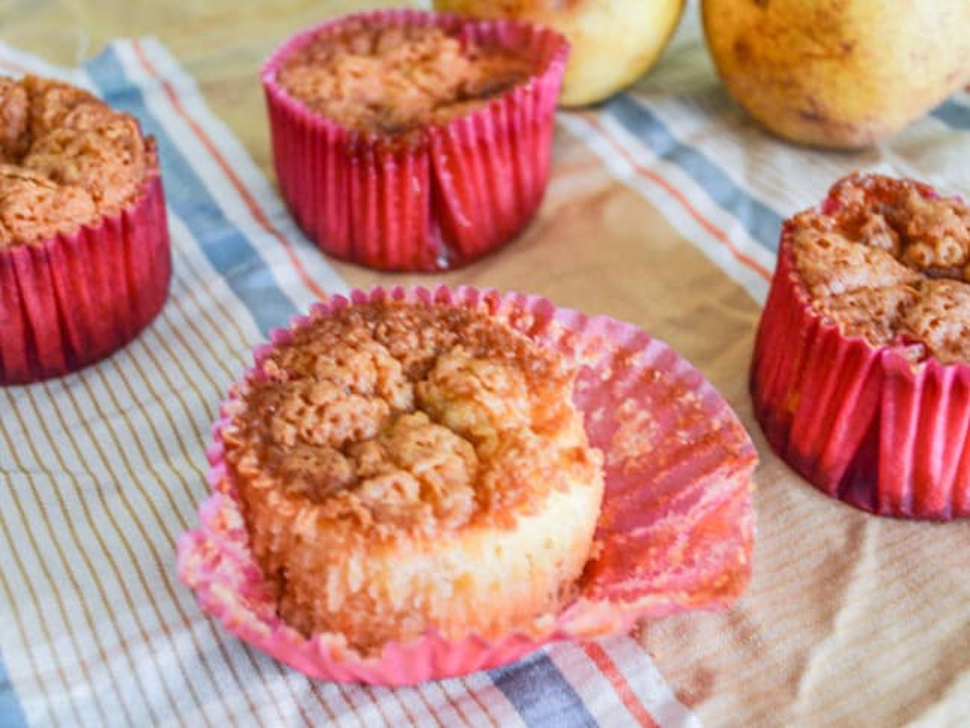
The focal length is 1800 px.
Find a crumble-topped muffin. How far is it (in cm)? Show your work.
Pixel: (414, 475)
Edge pixels: (229, 424), (593, 525)
Size in pixels = sqrt((593 - 229)**2 + (525 - 424)**2) = 378 px
True size ~ 6.6 cm
Distance = focal length * true size / size in pixels = 1800 * 6.6 / 378 = 31.4 cm
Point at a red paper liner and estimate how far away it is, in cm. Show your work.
Pixel: (636, 525)
Edge pixels: (202, 601), (752, 449)
Size in pixels = sqrt((752 - 202)**2 + (601 - 449)**2) = 571 px
True size ~ 10.6 cm
Distance = focal length * true size / size in pixels = 1800 * 10.6 / 571 = 33.4 cm
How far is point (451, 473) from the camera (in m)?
0.314
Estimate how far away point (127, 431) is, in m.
0.382
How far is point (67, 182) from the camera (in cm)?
38.1
